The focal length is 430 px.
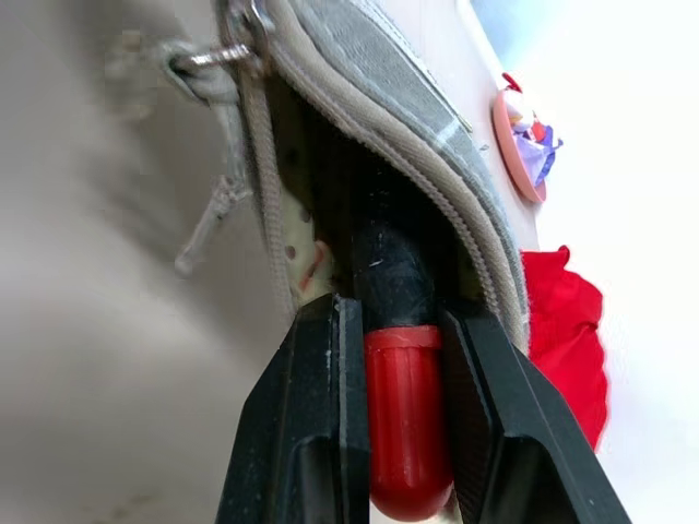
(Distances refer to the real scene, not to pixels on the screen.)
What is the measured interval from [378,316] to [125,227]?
0.322 ft

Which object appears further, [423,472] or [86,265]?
[86,265]

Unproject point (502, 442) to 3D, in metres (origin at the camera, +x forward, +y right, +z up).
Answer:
(0.059, 0.022, -0.025)

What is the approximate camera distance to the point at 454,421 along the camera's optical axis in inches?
2.90

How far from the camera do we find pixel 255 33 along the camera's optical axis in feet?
0.26

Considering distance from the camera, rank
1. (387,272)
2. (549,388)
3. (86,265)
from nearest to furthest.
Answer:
(549,388), (387,272), (86,265)

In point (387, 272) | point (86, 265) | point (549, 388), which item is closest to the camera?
point (549, 388)

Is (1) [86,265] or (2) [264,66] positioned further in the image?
(1) [86,265]

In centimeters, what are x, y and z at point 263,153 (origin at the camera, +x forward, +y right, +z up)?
(9.1, -1.7, 2.3)

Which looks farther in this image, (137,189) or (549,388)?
(137,189)

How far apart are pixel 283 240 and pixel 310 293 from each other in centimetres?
1.5

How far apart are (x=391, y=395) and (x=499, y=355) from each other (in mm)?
20

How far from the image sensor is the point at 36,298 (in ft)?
0.38

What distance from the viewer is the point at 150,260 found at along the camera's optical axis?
0.14 metres

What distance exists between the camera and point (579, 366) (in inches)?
19.41

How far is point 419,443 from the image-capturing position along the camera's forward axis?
7.4 centimetres

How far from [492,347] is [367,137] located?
42mm

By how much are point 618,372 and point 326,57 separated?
0.65 metres

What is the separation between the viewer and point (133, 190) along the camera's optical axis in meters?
0.15

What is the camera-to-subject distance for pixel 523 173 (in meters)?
0.61

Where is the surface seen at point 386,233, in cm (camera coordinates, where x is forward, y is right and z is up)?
(9.1, 0.9, 0.6)

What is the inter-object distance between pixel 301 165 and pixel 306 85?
25 millimetres

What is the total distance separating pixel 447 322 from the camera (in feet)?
0.27
